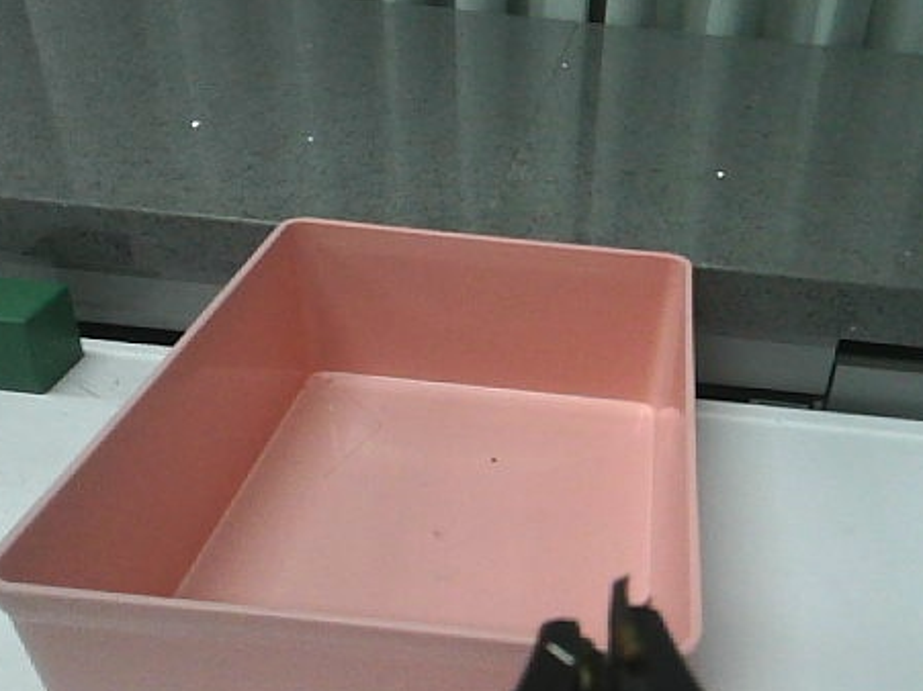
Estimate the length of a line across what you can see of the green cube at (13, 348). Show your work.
Physical size ≈ 6.6 cm
Edge pixels: (13, 279), (13, 389)
Size in the image = 389 - 279 = 110 px
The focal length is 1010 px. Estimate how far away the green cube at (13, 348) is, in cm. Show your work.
Depth = focal length · physical size / size in the image = 1010 · 6.6 / 110 = 60.6 cm
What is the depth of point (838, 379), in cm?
64.2
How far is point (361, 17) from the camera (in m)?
1.049
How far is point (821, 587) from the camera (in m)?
0.506
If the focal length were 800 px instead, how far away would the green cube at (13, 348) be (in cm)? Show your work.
Depth = focal length · physical size / size in the image = 800 · 6.6 / 110 = 48.0 cm
